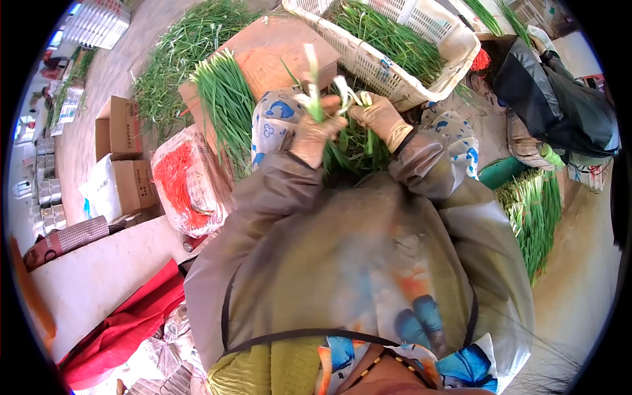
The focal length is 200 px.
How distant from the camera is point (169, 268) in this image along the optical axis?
69.7 centimetres

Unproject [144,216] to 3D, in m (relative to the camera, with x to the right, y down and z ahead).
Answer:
(-1.166, 0.109, 0.976)

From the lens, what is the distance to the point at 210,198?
76.0cm

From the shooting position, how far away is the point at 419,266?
209 mm

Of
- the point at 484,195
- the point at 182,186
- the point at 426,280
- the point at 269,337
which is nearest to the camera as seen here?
the point at 269,337

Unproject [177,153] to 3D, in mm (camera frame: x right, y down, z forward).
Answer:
(-616, -204, 709)

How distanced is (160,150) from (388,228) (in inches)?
42.38

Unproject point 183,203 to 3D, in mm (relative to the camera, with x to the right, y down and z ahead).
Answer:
(-594, 14, 743)

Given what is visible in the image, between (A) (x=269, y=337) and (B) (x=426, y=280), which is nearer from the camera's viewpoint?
(A) (x=269, y=337)

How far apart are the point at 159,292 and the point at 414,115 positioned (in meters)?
1.32

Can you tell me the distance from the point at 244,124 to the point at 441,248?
0.58m

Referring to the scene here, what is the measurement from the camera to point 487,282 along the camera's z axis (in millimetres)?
152

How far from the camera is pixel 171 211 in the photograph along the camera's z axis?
79.4 cm

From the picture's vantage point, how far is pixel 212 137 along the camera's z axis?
22.79 inches

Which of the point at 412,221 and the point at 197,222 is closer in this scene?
the point at 412,221

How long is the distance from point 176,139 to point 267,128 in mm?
686

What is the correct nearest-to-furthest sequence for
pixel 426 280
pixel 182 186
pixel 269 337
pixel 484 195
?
pixel 269 337 → pixel 426 280 → pixel 484 195 → pixel 182 186

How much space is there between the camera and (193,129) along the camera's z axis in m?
0.73

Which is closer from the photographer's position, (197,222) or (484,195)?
(484,195)

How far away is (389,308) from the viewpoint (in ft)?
0.53

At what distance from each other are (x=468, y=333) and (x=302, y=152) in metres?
0.34

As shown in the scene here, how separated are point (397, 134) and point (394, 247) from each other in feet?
0.57

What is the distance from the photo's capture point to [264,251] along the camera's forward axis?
0.26 meters
